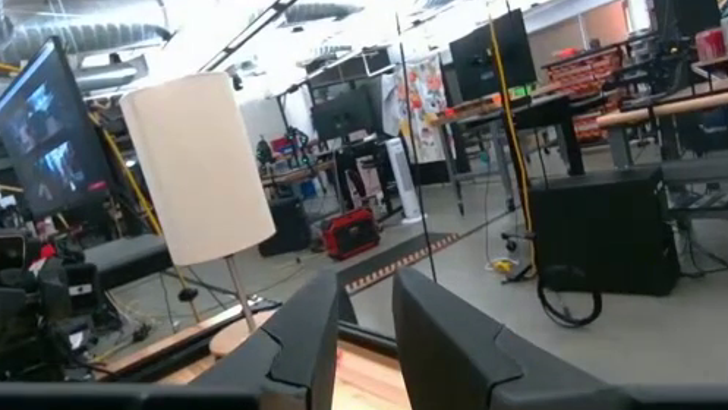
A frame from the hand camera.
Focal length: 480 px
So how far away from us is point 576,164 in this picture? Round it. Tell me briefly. Along the camera's viewing axis, point 576,164 is 2.9 m out.
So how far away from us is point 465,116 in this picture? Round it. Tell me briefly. Along the camera's viewing axis, point 465,116 is 3.6 m out.
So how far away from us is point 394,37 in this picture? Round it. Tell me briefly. Along the camera's viewing axis, point 394,37 is 5.5 m out.
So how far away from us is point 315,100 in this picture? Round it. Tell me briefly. Along the camera's viewing axis, point 315,100 is 5.4 m out.
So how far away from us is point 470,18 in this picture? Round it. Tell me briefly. Along the camera's viewing axis, point 470,18 is 5.2 m out.
